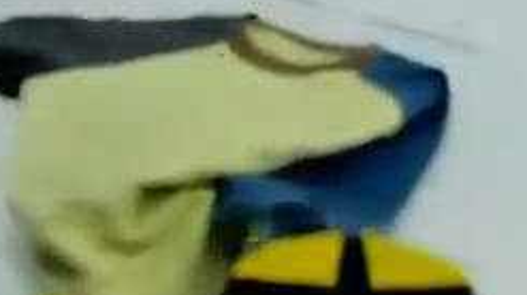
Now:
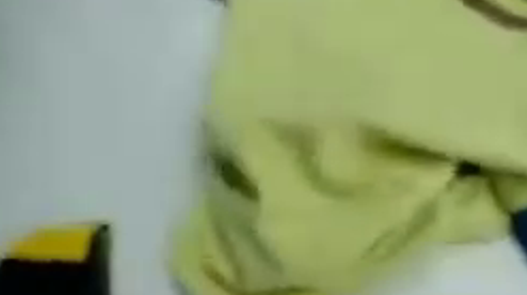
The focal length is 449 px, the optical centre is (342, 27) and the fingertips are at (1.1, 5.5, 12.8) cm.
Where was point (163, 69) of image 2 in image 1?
out of view
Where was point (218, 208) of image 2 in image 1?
out of view
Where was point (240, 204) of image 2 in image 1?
[65, 286]
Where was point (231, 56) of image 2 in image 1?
[29, 146]
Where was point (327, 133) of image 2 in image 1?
[121, 201]
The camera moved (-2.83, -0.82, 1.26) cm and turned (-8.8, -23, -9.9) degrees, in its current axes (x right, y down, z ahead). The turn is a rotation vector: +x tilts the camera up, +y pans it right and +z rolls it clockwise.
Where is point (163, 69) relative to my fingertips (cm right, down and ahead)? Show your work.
Same point in image 1: out of view, so can't triangulate
Depth ≈ 30.7 cm
Right of the camera ≈ -13.0 cm
Down from the camera ≈ 3.1 cm
From the fingertips = (right, down, depth) - fingertips = (-13.0, 3.1, 30.7) - (1.1, 5.5, 12.8) = (-14.1, -2.4, 17.9) cm
Would the fingertips close on that exact spot? no
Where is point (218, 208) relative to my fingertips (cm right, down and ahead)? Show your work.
Same point in image 1: out of view, so can't triangulate
Depth ≈ 21.5 cm
Right of the camera ≈ -6.5 cm
Down from the camera ≈ 9.5 cm
From the fingertips = (right, down, depth) - fingertips = (-6.5, 9.5, 21.5) - (1.1, 5.5, 12.8) = (-7.6, 4.0, 8.7) cm
Would the fingertips close on that exact spot? no
